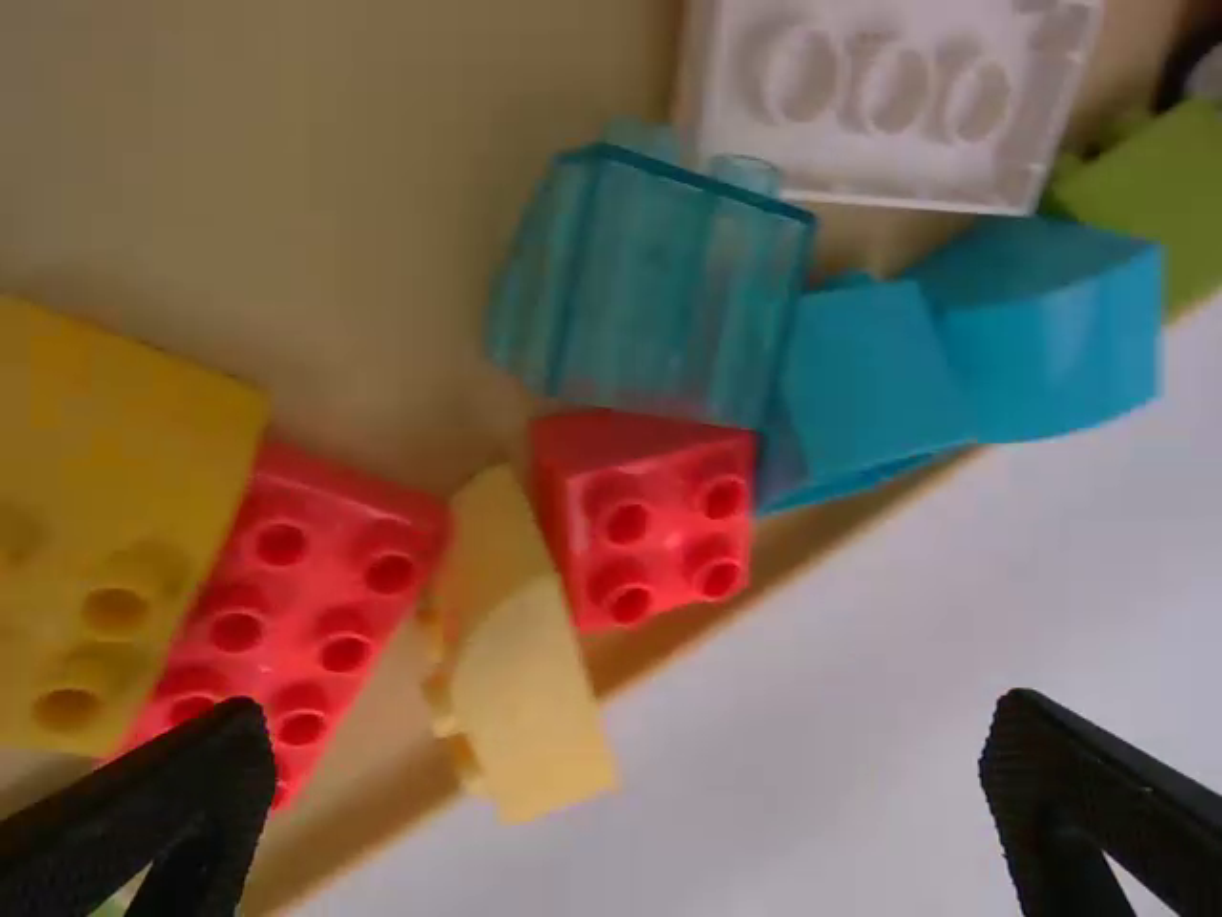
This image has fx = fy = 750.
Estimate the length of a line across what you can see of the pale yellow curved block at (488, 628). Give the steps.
Real size ≈ 5.4 cm
Opposite edges: (453, 513), (546, 812)
Size in pixels = √((546 - 453)² + (812 - 513)²) = 313 px
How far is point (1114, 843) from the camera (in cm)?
7.1
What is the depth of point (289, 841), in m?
0.152
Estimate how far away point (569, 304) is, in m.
0.098
